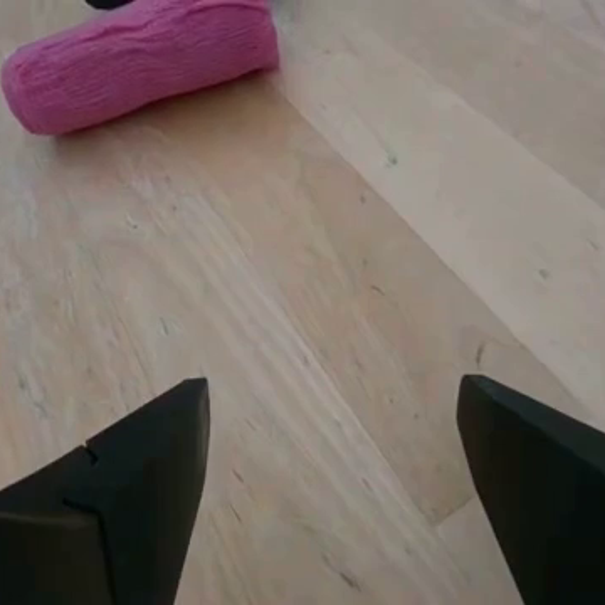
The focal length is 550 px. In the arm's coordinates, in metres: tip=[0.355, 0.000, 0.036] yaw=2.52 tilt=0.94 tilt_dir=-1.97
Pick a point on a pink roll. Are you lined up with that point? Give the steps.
Pink roll: pixel (140, 66)
Spot straight below the gripper: (358, 454)
Error right in the image ≈ -0.064 m
Error up in the image ≈ 0.140 m
Image right, in the arm's axes = (cos(yaw), sin(yaw)) = (cos(2.52), sin(2.52)) = (-0.813, 0.582)
Image up, in the arm's axes = (-sin(yaw), cos(yaw)) = (-0.582, -0.813)
Move = error right * image right + error up * image up = -0.064 * (-0.813, 0.582) + 0.140 * (-0.582, -0.813) = (-0.029, -0.151) m
Target = tip + move = (0.355, 0.000) + (-0.029, -0.151) = (0.326, -0.151) m
Length of the move = sqrt((-0.029)^2 + (-0.151)^2) = 0.154 m
Lined up (within 0.02 m)? 0.154 >= 0.02, so no
